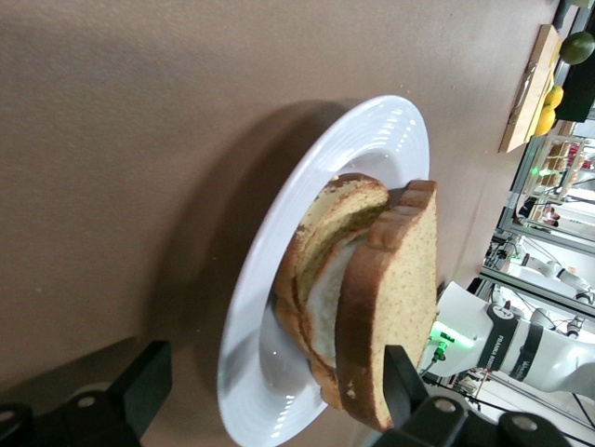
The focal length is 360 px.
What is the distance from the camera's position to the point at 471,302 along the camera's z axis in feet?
2.323

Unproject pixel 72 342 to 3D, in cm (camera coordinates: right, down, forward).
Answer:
(-7.9, 4.0, 12.4)

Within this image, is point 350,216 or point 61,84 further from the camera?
point 350,216

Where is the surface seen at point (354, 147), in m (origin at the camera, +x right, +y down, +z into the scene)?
(0.027, -0.040, 0.178)

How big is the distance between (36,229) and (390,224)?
15.2 cm

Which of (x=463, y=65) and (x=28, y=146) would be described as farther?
(x=463, y=65)

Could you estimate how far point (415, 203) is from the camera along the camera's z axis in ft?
0.743

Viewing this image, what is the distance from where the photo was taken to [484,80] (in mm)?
461

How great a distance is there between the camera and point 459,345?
0.680m

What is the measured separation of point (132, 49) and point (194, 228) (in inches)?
2.77

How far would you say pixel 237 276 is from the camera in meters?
0.188

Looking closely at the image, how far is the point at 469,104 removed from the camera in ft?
1.433

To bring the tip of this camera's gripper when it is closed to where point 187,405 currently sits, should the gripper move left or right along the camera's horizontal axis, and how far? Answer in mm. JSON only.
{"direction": "left", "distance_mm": 50}

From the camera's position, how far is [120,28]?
104mm

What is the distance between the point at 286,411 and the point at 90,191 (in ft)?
0.564

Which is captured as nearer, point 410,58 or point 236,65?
point 236,65

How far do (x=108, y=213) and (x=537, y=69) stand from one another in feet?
2.794

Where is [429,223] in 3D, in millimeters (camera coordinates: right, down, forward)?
(82, -2, 229)

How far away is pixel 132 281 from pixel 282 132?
0.096 metres

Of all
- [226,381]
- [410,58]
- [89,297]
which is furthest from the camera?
[410,58]

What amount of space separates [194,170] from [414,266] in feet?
0.443

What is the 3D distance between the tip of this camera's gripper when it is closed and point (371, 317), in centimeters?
4.8

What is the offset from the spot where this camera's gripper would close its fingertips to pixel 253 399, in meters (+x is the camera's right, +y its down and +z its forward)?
(-0.014, 0.025, 0.018)

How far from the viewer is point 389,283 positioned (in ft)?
0.574

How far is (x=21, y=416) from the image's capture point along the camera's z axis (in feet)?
0.320

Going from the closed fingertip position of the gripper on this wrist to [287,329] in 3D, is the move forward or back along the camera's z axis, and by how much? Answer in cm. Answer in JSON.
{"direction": "forward", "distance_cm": 5.0}

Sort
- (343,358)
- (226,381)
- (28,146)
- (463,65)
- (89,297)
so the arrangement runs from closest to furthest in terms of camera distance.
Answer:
(28,146)
(89,297)
(226,381)
(343,358)
(463,65)
